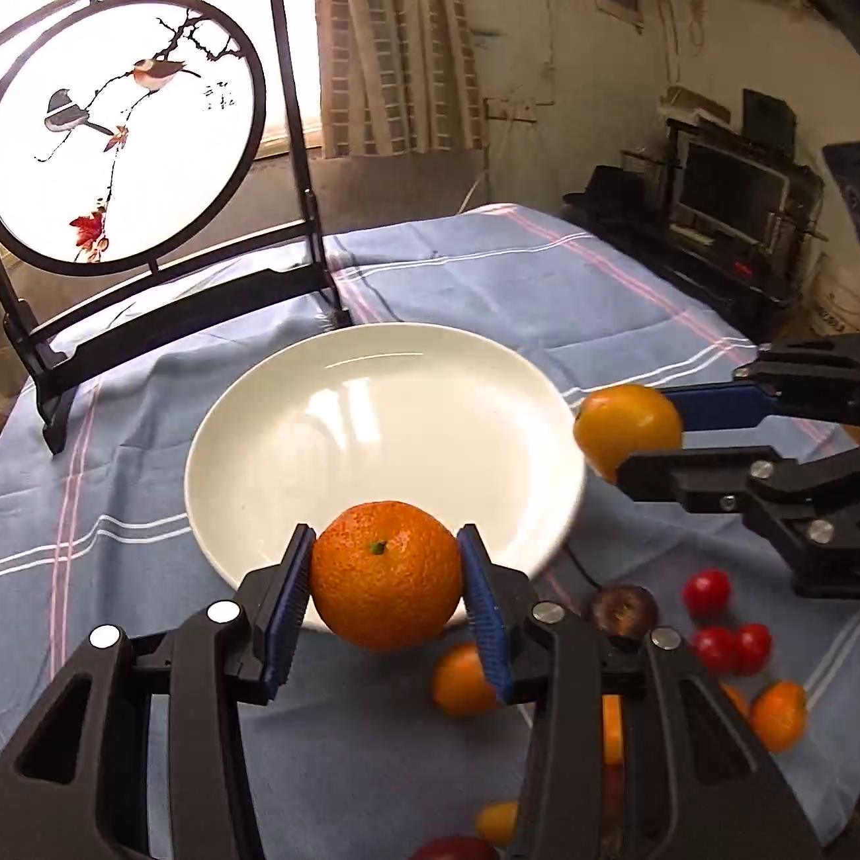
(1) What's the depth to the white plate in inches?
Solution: 12.2
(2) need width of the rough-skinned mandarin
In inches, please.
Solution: 1.6
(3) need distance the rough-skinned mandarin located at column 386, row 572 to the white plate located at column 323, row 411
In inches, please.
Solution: 8.9
